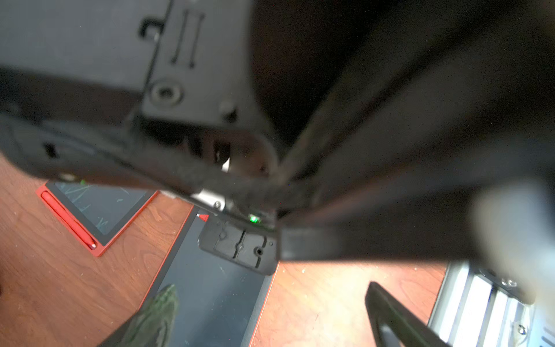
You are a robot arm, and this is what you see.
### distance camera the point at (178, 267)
The camera is 25.3 centimeters from the point at (178, 267).

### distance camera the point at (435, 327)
The camera is 23.5 centimeters from the point at (435, 327).

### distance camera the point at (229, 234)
The camera is 15.7 centimeters from the point at (229, 234).

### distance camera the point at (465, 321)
The camera is 23.5 centimeters from the point at (465, 321).

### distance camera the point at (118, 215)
The camera is 27.1 centimeters from the point at (118, 215).

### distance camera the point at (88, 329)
The camera is 23.2 centimeters from the point at (88, 329).

